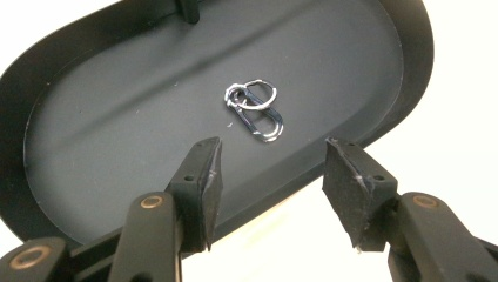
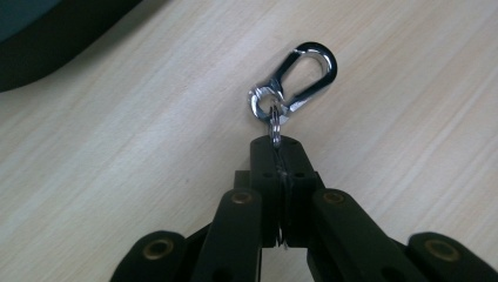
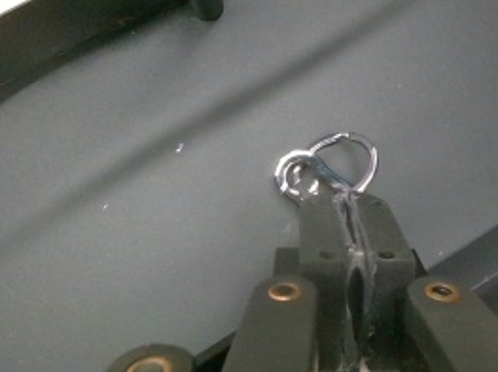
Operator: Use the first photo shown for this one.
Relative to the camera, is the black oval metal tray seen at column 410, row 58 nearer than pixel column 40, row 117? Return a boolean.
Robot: false
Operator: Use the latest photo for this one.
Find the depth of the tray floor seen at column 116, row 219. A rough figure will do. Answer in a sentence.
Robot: The tray floor seen at column 116, row 219 sits 15 cm from the camera.
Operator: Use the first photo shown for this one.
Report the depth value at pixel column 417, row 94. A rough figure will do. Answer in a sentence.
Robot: Along the camera's viewing axis, pixel column 417, row 94 is 18 cm out.
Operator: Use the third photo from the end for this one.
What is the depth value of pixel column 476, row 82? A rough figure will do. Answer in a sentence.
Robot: Pixel column 476, row 82 lies at roughly 22 cm from the camera.
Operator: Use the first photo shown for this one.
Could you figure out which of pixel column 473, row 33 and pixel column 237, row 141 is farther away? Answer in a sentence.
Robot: Looking at pixel column 473, row 33 and pixel column 237, row 141, the one further back is pixel column 473, row 33.
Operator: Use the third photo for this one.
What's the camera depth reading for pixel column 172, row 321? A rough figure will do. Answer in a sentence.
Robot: The camera is separated from pixel column 172, row 321 by 15 cm.
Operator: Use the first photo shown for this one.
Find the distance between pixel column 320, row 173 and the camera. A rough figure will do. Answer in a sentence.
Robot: The depth at pixel column 320, row 173 is 19 cm.
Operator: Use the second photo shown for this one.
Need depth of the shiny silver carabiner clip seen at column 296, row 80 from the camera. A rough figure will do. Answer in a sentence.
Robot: Relative to the camera, the shiny silver carabiner clip seen at column 296, row 80 sits at a depth of 12 cm.
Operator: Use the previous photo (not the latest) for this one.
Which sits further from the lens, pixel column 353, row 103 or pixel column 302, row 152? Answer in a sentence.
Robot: Of pixel column 302, row 152 and pixel column 353, row 103, the one sitting further away is pixel column 353, row 103.
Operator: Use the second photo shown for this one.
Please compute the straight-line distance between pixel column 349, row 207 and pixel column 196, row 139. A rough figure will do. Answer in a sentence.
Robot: The straight-line distance between pixel column 349, row 207 and pixel column 196, row 139 is 7 cm.
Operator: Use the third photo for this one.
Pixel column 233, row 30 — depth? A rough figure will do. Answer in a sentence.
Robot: Pixel column 233, row 30 lies at roughly 15 cm from the camera.
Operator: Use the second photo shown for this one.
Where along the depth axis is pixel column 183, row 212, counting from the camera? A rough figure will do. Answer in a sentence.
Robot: Pixel column 183, row 212 appears at a camera distance of 11 cm.
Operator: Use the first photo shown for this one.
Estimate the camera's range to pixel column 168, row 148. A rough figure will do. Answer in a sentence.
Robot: Pixel column 168, row 148 is at a depth of 17 cm.
